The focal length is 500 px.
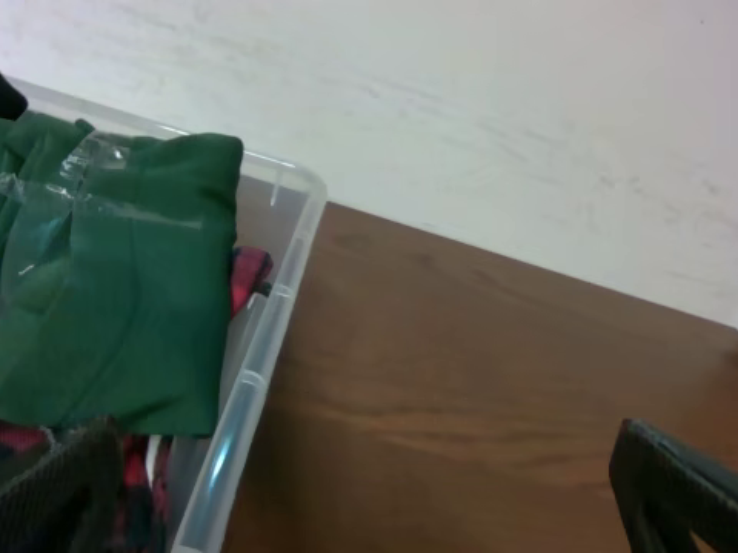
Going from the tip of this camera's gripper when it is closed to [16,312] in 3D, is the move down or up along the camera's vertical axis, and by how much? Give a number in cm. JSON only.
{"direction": "up", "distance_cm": 2.4}

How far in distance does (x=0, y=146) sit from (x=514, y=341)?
416mm

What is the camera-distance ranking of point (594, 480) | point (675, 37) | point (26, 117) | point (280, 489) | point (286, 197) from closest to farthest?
point (26, 117)
point (280, 489)
point (286, 197)
point (594, 480)
point (675, 37)

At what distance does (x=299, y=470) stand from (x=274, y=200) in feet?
0.531

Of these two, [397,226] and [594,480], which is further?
[397,226]

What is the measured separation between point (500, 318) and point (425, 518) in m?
0.259

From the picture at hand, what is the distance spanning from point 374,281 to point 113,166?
30.7 centimetres

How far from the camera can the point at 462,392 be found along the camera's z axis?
39.0cm

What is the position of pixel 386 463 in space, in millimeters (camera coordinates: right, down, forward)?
(11, 116, 311)

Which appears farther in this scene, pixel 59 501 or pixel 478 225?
pixel 478 225

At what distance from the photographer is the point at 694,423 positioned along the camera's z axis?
45.1 centimetres

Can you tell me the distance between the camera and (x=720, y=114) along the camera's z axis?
0.528m

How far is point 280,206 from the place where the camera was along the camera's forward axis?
308 mm

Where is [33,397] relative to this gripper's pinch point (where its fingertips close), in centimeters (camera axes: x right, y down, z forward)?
(-9.0, -0.2, 3.9)

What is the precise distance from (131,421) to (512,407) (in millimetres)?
314

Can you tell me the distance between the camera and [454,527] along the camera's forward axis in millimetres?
287

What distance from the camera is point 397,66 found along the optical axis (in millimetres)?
519

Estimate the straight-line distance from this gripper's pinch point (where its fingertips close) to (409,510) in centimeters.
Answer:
21.8

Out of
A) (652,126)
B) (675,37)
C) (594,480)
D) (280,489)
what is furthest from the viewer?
(652,126)

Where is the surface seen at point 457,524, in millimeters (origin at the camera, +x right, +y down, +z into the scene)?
(51, 144, 289)

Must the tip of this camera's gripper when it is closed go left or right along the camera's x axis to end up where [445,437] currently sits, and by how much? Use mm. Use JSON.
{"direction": "right", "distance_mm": 54}

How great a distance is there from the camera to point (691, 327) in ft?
2.045

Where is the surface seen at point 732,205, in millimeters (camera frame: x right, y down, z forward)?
(421, -83, 575)

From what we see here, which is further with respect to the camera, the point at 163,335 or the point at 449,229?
the point at 449,229

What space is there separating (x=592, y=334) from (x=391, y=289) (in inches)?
9.00

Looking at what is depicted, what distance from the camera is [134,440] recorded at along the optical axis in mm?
156

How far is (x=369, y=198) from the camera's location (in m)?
0.596
